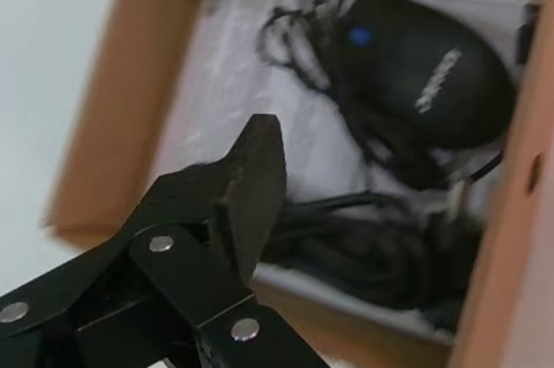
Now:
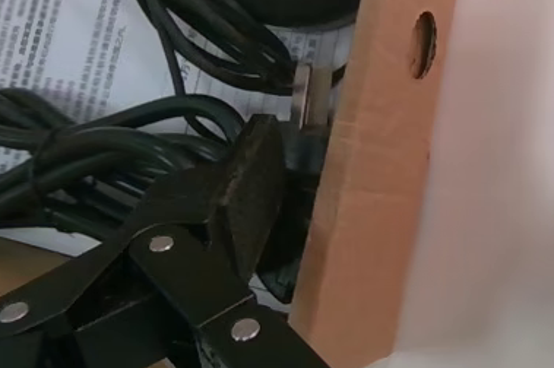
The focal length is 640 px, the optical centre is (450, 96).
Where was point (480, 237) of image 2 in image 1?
out of view
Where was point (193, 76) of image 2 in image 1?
[367, 169]
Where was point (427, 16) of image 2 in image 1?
[539, 157]
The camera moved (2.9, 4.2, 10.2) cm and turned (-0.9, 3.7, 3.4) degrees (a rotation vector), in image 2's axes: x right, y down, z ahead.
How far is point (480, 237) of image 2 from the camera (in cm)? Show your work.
Same point in image 1: out of view, so can't triangulate
Depth: about 18.8 cm
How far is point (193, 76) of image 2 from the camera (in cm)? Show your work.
Same point in image 1: (367, 169)
Lens distortion: small
Corrected for the turn = (367, 169) rotated by (0.9, -3.7, -3.4) degrees = (329, 166)
Disparity in x = 329 - 193 = 136 px
Pixels from centre = 329 - 450 = -121 px
Depth = (focal length * move right - pixels from centre * move ahead) / disparity = (640 * 2.9 - (-121) * 10.2) / 136 = (1856 - (-1234.2)) / 136 = 3090.2 / 136 = 22.7 cm
